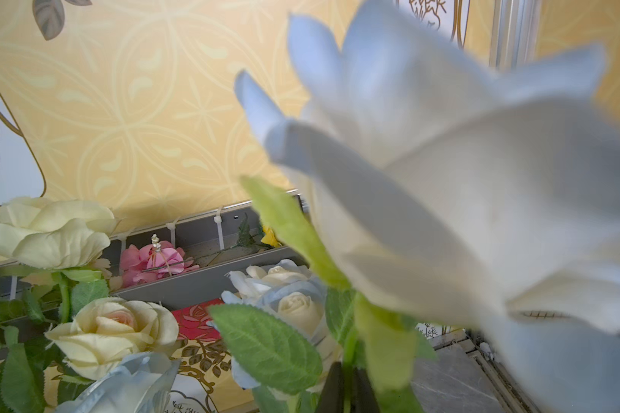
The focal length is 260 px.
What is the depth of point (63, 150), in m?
0.312
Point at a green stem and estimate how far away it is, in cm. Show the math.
Position in the image: (65, 310)
Opposite edges: (59, 272), (66, 322)
Apparent size = sqrt((66 - 59)^2 + (322 - 272)^2) = 50 px
Physical size: about 4.1 cm
Distance from the camera = focal length * physical size / apparent size = 260 * 4.1 / 50 = 21.3 cm
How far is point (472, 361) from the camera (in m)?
0.564
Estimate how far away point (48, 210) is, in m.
0.200
